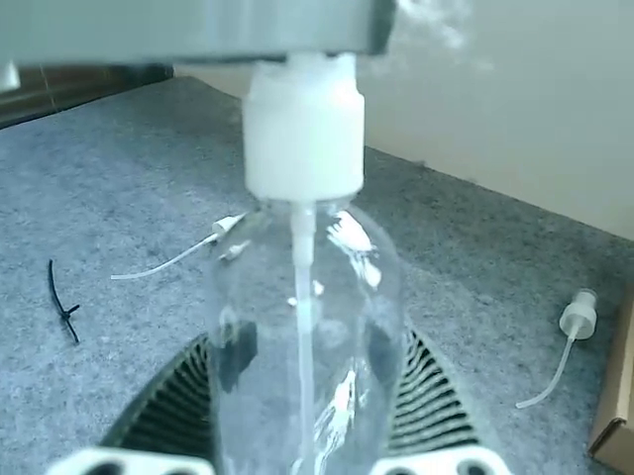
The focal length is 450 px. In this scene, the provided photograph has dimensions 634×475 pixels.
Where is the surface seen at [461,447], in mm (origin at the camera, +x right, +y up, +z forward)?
(24, -37, 79)

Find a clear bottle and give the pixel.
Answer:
(308, 298)

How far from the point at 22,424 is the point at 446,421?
29.6 centimetres

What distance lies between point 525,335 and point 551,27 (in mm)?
268

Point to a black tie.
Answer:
(65, 313)

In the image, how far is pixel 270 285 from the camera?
0.10 m

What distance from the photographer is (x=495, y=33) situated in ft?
1.38

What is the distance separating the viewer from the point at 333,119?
3.45 inches

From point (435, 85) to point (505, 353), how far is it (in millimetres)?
295

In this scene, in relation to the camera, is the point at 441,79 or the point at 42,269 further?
the point at 441,79

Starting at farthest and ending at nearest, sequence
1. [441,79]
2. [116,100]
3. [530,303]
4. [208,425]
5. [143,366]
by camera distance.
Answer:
1. [116,100]
2. [441,79]
3. [530,303]
4. [143,366]
5. [208,425]

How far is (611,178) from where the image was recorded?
1.388ft

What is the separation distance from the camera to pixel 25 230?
1.455 feet

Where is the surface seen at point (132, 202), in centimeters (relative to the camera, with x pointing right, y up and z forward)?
(-21.3, 3.9, 48.7)

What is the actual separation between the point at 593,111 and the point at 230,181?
38.0cm

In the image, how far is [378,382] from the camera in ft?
0.33

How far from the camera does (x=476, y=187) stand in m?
0.53

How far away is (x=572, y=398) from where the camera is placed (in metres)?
0.30

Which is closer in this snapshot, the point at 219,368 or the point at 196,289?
the point at 219,368
